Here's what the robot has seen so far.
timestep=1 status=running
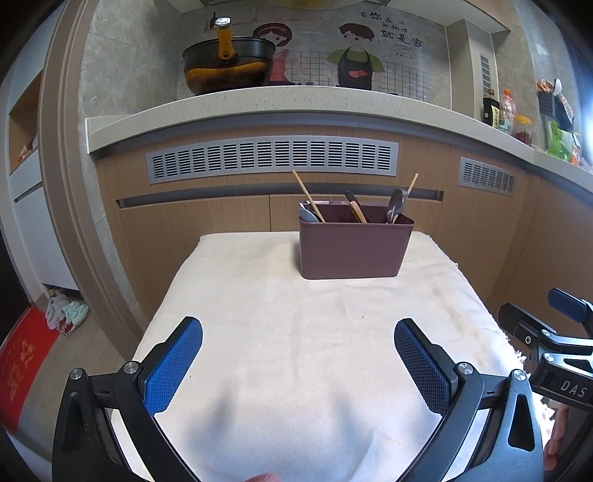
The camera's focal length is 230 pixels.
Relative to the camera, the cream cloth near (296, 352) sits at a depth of 25.1 cm.
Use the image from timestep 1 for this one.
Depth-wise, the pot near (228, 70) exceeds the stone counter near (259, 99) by 10.0 cm.
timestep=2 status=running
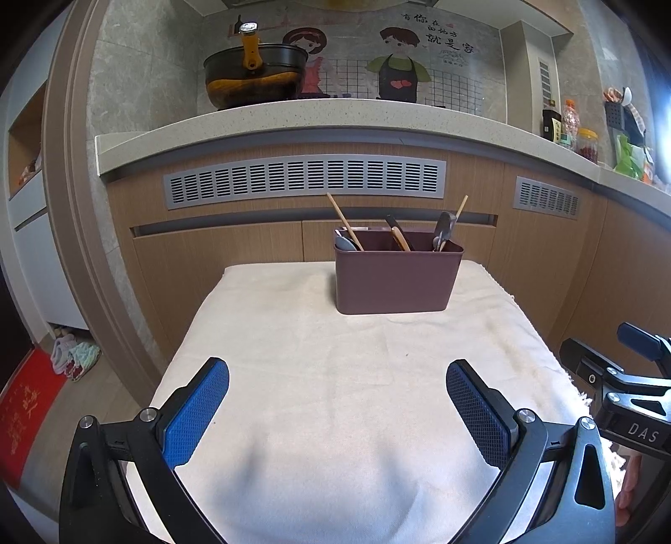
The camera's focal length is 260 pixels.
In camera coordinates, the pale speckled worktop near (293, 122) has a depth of 38.0 cm.
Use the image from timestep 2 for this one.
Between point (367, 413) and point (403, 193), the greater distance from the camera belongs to point (403, 193).
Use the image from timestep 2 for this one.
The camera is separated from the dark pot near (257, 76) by 46.0 cm.
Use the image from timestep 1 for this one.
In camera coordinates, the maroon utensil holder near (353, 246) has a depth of 34.0 cm.
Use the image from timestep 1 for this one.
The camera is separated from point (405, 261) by 41.4 cm.
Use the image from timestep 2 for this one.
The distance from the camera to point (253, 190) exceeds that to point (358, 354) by 15.0 cm.
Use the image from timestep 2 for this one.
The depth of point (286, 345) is 32.3 cm.
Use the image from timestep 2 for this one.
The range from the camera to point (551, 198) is 46.2 cm.
